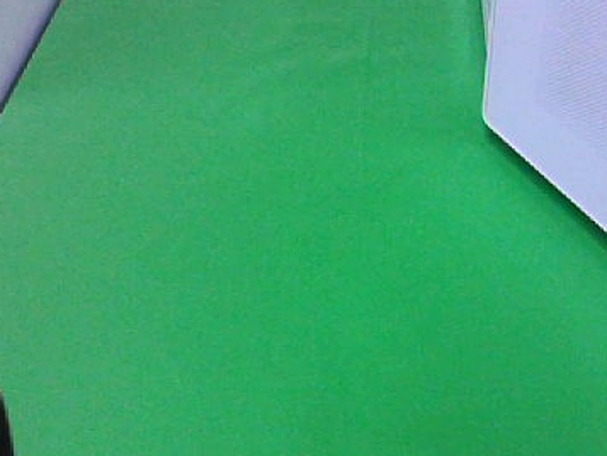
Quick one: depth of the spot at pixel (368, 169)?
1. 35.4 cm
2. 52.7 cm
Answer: 2
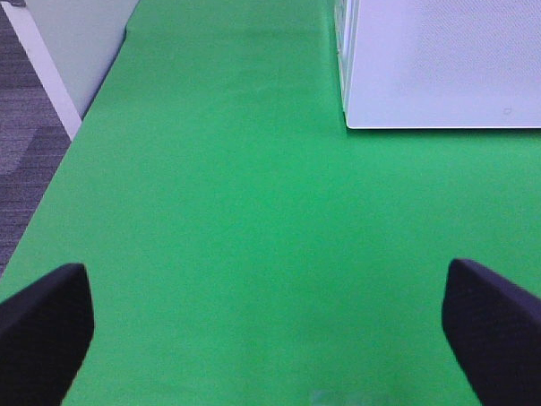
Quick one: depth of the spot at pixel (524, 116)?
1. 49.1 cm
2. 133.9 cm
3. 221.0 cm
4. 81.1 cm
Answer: 1
